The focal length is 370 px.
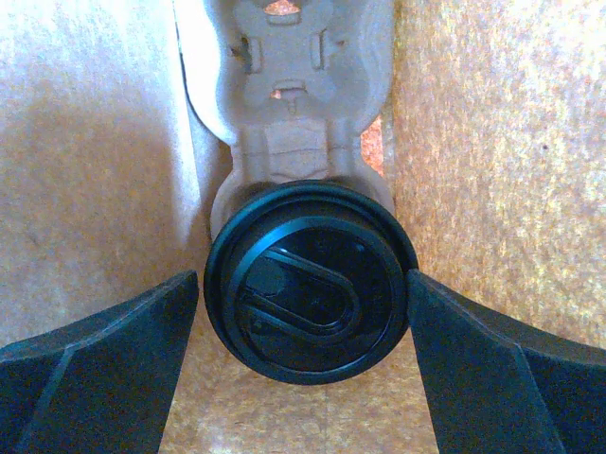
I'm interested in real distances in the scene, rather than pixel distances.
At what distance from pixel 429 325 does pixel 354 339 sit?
36mm

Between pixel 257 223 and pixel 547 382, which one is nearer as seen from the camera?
pixel 547 382

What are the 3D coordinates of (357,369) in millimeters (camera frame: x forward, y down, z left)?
(148, 55, -22)

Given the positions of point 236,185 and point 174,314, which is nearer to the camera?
point 174,314

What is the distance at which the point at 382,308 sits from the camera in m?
0.144

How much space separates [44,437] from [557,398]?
3.46 inches

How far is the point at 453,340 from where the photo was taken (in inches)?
3.96

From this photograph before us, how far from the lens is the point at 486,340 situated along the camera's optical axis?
3.24 inches

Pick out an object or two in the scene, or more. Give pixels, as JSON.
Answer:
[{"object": "moulded-pulp carrier", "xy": [294, 75]}]

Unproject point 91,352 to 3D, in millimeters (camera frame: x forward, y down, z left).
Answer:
(76, 25, 44)

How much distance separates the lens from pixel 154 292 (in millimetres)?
115

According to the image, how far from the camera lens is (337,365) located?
0.488 feet

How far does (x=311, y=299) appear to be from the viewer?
0.143m

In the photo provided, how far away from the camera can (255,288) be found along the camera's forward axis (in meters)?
0.142

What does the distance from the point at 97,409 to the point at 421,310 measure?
0.098m

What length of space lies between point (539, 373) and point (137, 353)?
9.1cm

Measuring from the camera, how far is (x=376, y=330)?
14.6cm

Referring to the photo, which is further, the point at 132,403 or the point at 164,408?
the point at 164,408
